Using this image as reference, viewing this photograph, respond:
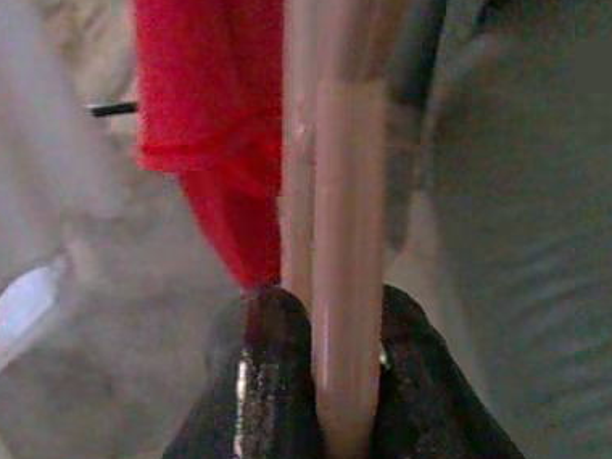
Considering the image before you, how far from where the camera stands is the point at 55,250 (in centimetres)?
72.1

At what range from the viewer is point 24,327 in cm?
75.4

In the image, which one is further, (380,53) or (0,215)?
(0,215)

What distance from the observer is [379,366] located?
0.068 meters

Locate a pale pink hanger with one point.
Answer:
[334,177]

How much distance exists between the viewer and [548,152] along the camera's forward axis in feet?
1.505

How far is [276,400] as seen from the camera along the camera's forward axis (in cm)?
6.2

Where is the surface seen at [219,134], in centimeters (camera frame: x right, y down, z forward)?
(-3.9, -4.3, 29.5)

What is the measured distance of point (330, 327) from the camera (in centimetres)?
6.7

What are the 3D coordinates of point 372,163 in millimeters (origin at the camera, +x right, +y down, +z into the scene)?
(7, -7, 66)

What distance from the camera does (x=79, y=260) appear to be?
2.697 feet

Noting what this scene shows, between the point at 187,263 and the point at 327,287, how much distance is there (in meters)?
0.785

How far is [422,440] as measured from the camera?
2.44 inches

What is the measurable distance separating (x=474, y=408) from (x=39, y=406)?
29.79 inches

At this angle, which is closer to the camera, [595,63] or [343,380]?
[343,380]

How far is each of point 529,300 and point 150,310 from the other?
492mm

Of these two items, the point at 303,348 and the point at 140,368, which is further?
the point at 140,368

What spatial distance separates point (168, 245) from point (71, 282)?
131 millimetres
